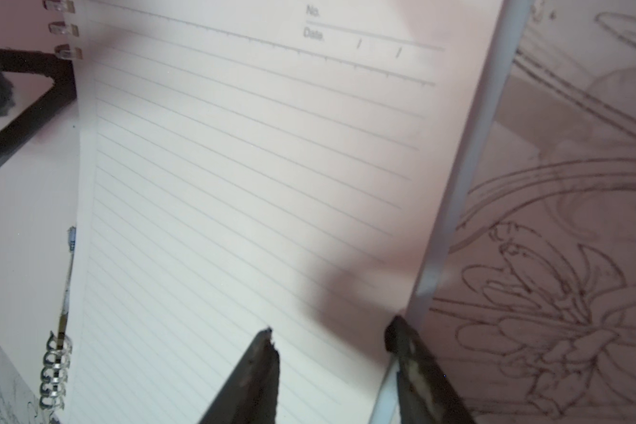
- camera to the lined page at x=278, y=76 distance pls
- Around 10.3 cm.
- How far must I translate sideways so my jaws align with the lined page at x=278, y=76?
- 1.9 cm left, roughly.
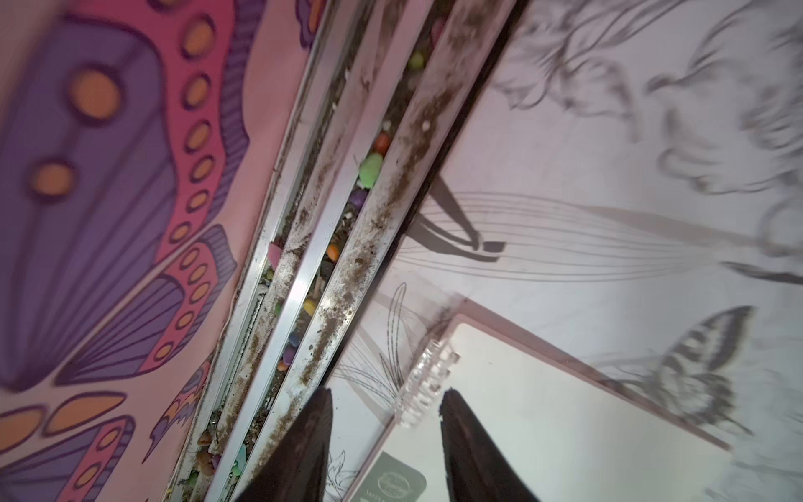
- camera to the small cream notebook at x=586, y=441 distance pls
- Around 14.1 cm.
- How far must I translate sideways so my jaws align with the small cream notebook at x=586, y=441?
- 10.0 cm right, roughly.
